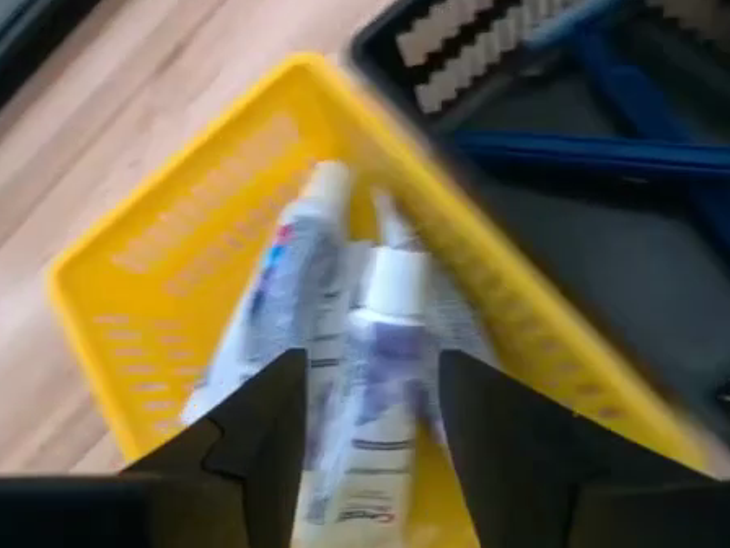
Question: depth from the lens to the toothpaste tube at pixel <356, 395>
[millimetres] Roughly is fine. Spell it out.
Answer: one hundred forty-seven millimetres

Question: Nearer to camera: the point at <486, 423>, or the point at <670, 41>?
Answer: the point at <486, 423>

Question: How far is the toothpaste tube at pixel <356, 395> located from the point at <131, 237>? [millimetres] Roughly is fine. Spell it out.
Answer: eighty-eight millimetres

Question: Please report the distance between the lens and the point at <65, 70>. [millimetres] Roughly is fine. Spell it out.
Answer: two hundred sixty-one millimetres

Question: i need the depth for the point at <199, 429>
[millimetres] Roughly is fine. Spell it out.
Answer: seventy millimetres

